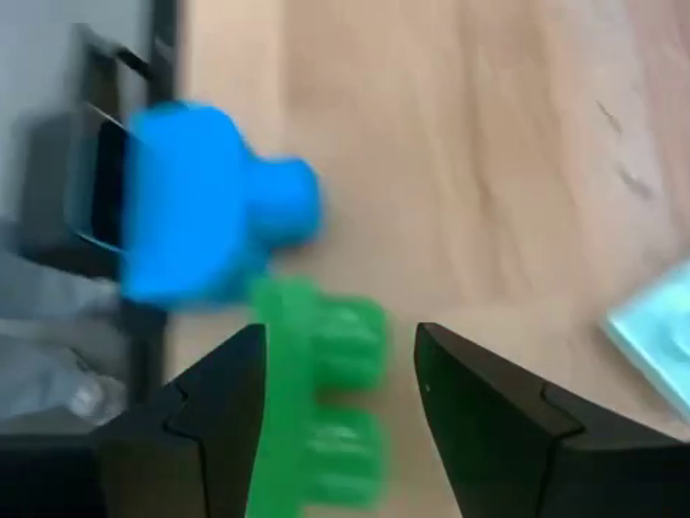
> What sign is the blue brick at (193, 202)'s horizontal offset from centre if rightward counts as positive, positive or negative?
Negative
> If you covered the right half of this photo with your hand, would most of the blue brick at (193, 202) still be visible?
Yes
